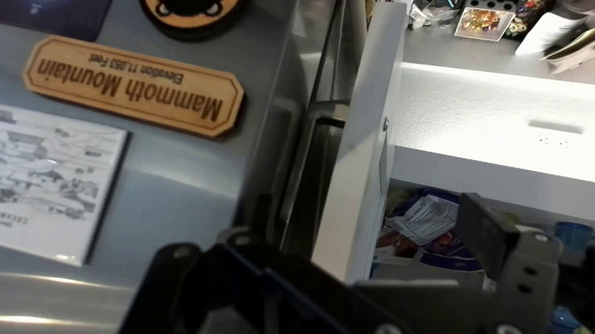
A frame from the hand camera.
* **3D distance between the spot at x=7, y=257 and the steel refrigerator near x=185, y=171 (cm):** 9
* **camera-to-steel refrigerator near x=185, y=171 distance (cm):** 16
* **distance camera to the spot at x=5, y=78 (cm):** 17
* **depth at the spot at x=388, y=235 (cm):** 64
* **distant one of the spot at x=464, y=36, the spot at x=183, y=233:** spot at x=464, y=36
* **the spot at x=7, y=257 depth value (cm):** 15
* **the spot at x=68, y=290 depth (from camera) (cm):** 15
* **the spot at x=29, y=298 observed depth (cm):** 15
